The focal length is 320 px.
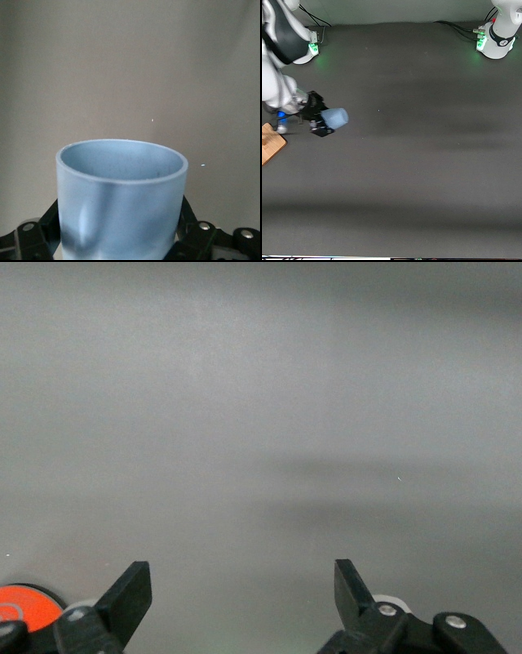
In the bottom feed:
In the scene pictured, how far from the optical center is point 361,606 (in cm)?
11.4

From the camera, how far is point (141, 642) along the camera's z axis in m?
0.627

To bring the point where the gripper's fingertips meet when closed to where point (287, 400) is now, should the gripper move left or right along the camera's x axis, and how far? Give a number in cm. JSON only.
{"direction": "right", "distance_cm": 4.9}

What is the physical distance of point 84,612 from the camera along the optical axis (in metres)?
0.108

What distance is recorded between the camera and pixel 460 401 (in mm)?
509

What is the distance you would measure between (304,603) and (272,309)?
20.50 inches

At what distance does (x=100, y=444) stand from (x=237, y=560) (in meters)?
0.316

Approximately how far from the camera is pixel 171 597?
0.602 meters

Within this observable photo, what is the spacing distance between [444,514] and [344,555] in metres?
0.190

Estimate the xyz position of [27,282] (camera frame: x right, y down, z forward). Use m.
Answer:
(-0.364, -0.275, 0.485)

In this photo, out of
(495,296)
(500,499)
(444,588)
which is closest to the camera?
(495,296)

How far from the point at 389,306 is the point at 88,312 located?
18.44 inches

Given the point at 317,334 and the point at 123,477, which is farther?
the point at 123,477

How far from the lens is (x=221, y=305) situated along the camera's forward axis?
486 mm

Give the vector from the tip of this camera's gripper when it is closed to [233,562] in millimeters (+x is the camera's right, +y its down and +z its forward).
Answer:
(-45, 123, 418)

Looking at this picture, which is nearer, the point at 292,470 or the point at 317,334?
the point at 317,334

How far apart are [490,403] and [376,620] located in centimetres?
54.7

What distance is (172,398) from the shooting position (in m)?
0.519

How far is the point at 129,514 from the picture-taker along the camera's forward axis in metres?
0.567

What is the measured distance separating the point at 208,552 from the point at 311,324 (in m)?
0.427

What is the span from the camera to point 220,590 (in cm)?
59.7

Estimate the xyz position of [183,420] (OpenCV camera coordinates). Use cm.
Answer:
(-13.3, -6.8, 52.7)

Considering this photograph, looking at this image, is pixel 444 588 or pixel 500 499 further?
pixel 444 588

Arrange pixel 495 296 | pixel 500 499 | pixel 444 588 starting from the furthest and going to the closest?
1. pixel 444 588
2. pixel 500 499
3. pixel 495 296

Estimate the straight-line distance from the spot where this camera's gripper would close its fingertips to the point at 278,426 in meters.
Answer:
0.382

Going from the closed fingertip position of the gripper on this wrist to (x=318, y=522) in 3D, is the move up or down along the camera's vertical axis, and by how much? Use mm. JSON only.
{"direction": "down", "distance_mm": 47}

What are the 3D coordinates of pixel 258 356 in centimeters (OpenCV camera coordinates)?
(-0.9, -16.7, 50.2)
